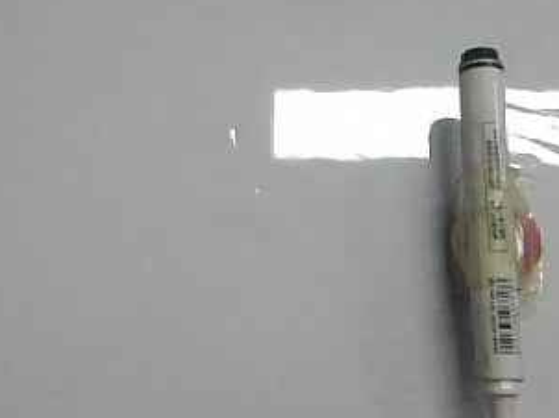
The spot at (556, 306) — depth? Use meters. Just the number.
0.310
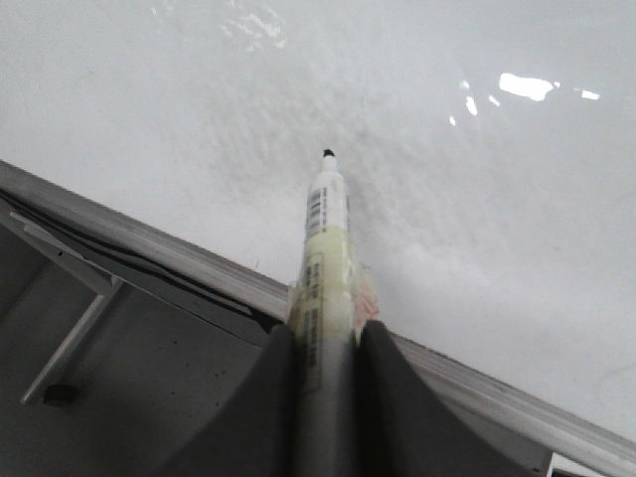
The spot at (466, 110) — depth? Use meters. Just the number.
0.193
